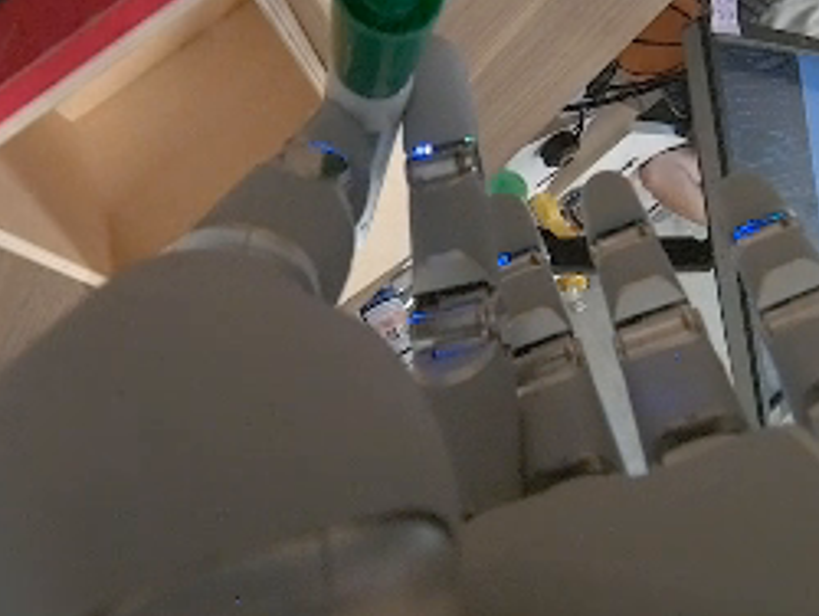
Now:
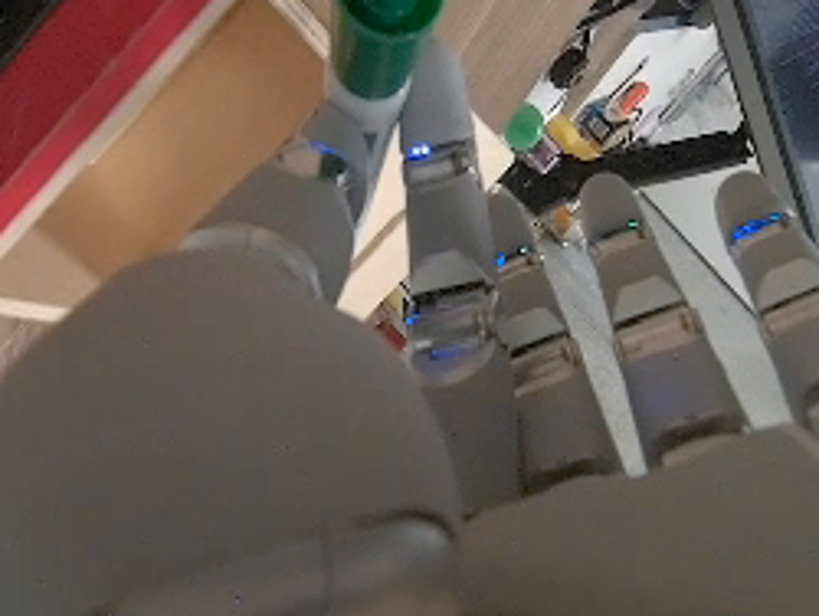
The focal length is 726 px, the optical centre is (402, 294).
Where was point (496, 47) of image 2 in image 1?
[491, 99]
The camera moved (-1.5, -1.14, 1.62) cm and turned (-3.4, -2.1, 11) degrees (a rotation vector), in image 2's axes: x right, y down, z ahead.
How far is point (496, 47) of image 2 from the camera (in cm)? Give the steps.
Same point in image 1: (491, 99)
Lens distortion: small, but non-square pixels can throw off triangulation
Depth by eye ≈ 54.0 cm
